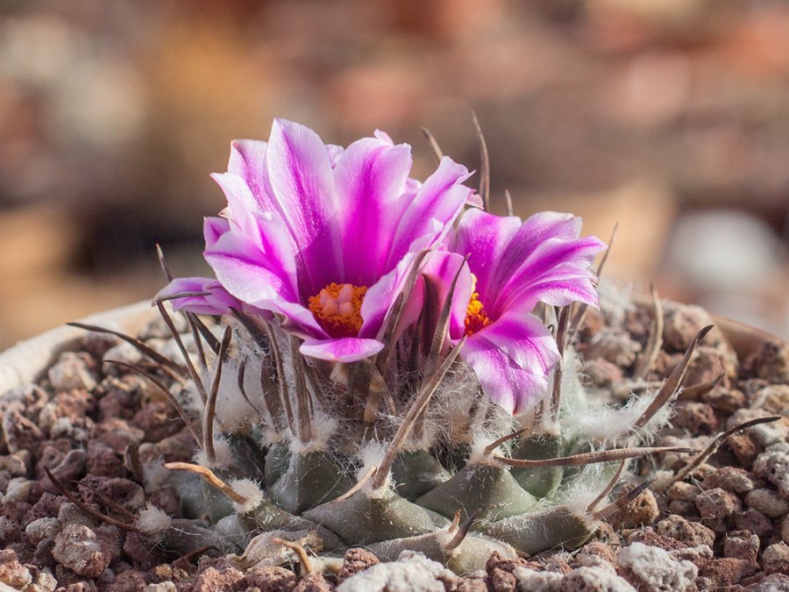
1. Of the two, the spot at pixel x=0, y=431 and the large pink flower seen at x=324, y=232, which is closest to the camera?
large pink flower seen at x=324, y=232
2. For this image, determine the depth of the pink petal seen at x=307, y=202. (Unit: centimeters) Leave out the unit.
14.9
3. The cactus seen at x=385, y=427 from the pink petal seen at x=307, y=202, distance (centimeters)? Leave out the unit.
2.3
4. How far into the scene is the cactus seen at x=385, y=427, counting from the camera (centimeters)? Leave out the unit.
14.7
